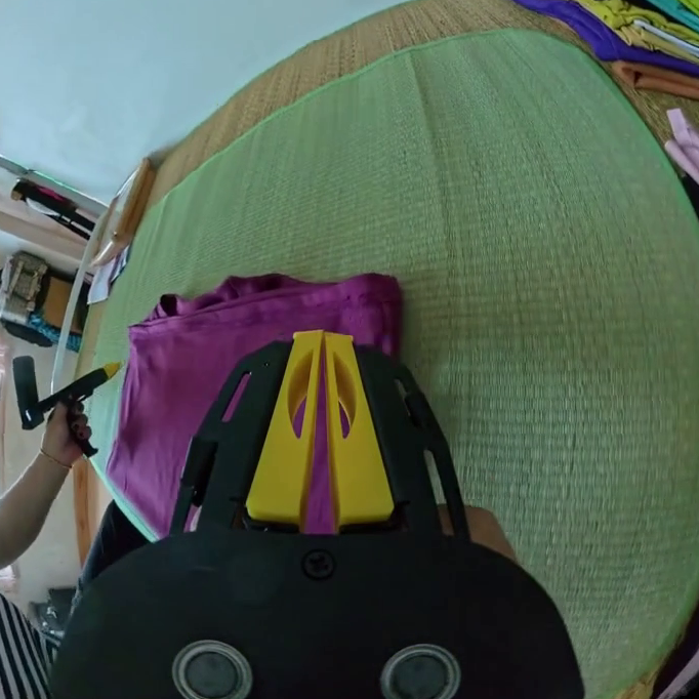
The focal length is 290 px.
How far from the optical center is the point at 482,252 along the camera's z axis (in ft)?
0.866

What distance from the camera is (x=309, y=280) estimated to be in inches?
14.46

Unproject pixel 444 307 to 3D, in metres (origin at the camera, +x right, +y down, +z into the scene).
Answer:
(0.093, -0.040, 0.272)

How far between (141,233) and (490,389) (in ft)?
3.809

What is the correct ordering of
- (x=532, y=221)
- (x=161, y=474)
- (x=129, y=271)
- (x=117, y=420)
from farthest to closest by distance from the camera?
1. (x=129, y=271)
2. (x=117, y=420)
3. (x=161, y=474)
4. (x=532, y=221)

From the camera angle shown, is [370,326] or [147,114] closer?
[370,326]

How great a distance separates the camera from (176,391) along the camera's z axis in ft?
1.493

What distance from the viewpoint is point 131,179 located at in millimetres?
945

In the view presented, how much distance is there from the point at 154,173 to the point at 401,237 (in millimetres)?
1276

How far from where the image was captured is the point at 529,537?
0.188 m

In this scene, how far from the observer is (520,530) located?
19.4 centimetres

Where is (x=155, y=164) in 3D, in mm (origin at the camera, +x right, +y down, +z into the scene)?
(-869, -852, 959)

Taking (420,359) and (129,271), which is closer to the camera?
(420,359)

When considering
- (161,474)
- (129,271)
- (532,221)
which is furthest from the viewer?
(129,271)

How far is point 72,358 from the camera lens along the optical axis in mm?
2516

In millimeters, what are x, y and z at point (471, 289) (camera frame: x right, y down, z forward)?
(119, -57, 263)

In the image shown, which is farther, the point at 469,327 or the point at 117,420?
the point at 117,420

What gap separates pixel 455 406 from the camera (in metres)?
0.248

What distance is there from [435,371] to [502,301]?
9.1cm

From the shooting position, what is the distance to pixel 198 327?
0.448 metres

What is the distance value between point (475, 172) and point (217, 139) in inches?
30.69

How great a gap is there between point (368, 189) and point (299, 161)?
186 millimetres

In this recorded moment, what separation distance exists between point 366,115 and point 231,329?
414mm
